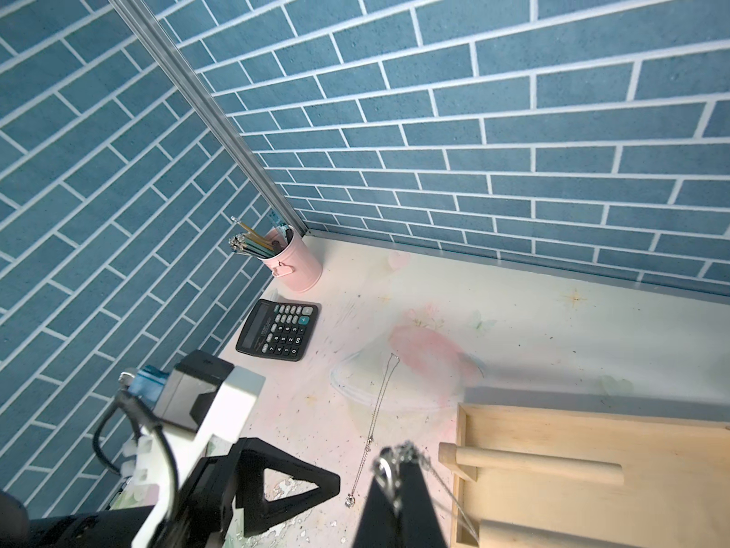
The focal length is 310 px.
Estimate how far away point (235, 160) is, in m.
0.709
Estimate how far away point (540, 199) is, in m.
0.452
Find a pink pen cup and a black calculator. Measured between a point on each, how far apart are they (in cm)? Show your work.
Pink pen cup: pixel (296, 267), depth ≈ 66.2 cm
Black calculator: pixel (278, 328), depth ≈ 64.4 cm
Offset across the image ≈ 12.4 cm
Depth offset = 66.2 − 64.4 = 1.8 cm
Total distance = √(offset across the image² + depth offset²) = √(12.4² + 1.8²) = 12.5 cm
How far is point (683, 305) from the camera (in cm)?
43.4
